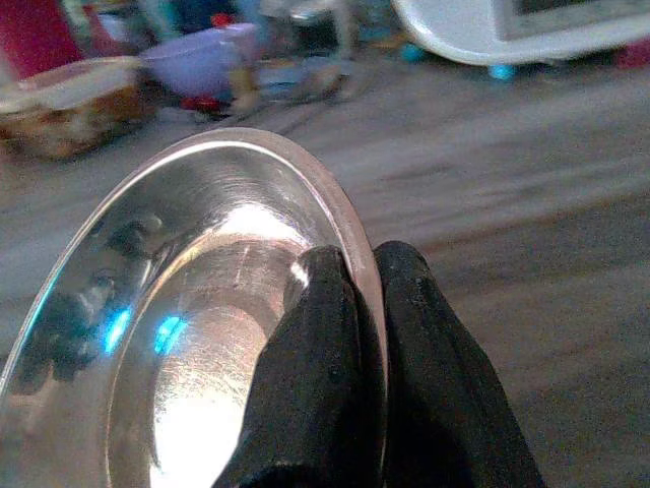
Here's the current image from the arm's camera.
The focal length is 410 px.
The estimated depth of the spot at pixel 112,395 from the camera is 15.6 cm.
For the spot at pixel 81,271 versus the spot at pixel 586,393, closer to the camera is the spot at pixel 586,393.
The spot at pixel 128,386 sits 15.4 cm from the camera.
The spot at pixel 469,233 and the spot at pixel 586,393 sit about 8.2 cm from each other.
From where the picture was taken, the spot at pixel 500,68 is about 32.8 cm away.
Of the spot at pixel 394,171 and the spot at pixel 469,233, the more remote from the camera is the spot at pixel 394,171.
